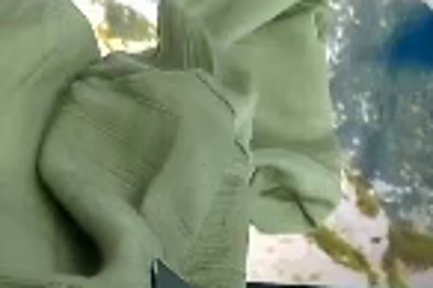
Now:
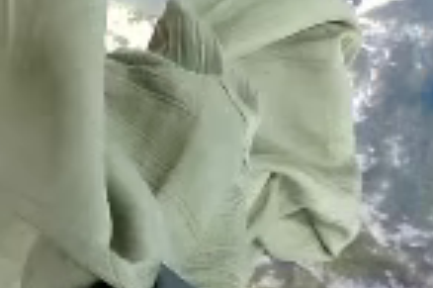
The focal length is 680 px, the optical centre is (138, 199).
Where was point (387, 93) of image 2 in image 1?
[353, 50]
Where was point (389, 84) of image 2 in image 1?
[355, 41]
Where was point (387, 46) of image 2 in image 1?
[351, 3]
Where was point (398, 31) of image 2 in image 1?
out of view
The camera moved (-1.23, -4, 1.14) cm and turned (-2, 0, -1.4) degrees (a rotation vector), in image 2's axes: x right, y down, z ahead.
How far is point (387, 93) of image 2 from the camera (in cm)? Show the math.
Match in image 1: (353, 50)
Lens distortion: small
Without the rotation = (353, 50) rotated by (2, 0, 1.4) degrees = (359, 30)
Parallax in y = 30 - 93 = -63 px
Pixels from centre = 30 - 199 = -169 px
Depth = (focal length · move down - pixels from centre · move ahead) / parallax = (680 · (-4) - (-169) · 1.14) / (-63) = (-2720 - (-192.66)) / (-63) = -2527.34 / (-63) = 40.1 cm
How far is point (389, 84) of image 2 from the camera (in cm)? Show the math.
Match in image 1: (355, 41)
Lens distortion: small
Without the rotation = (355, 41) rotated by (2, 0, 1.4) degrees = (361, 21)
Parallax in y = 21 - 84 = -63 px
Pixels from centre = 21 - 199 = -178 px
Depth = (focal length · move down - pixels from centre · move ahead) / parallax = (680 · (-4) - (-178) · 1.14) / (-63) = (-2720 - (-202.92)) / (-63) = -2517.08 / (-63) = 40.0 cm
